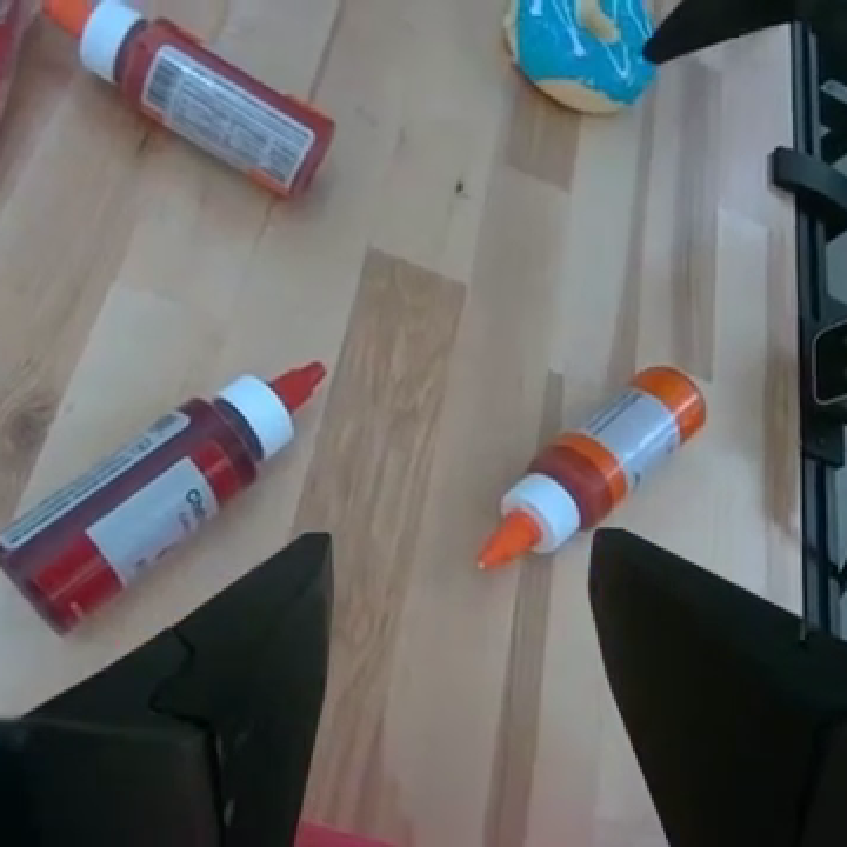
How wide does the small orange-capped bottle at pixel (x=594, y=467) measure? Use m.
0.034 m

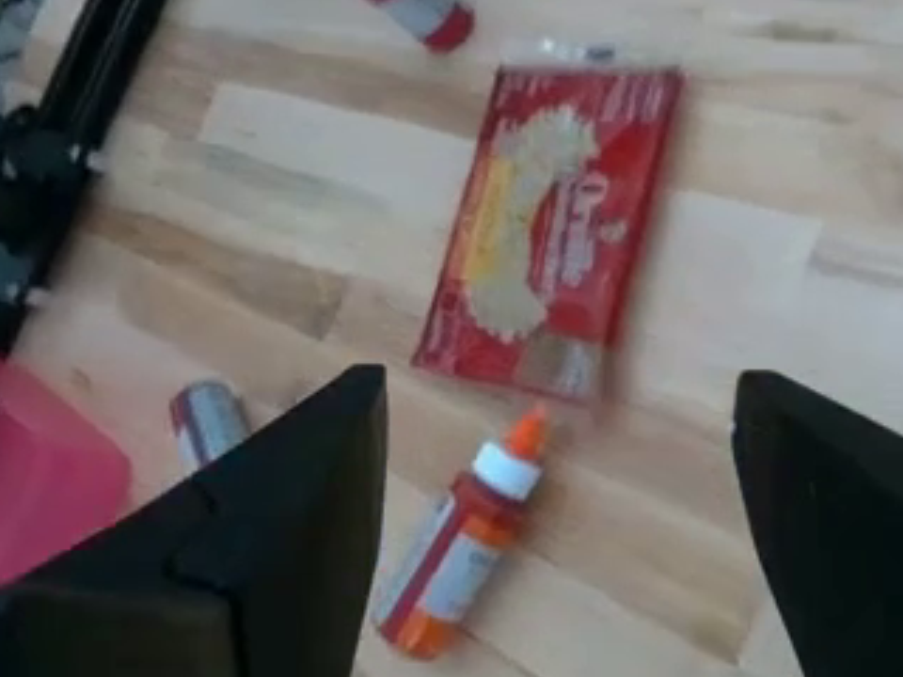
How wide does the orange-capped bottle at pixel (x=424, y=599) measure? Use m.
0.033 m

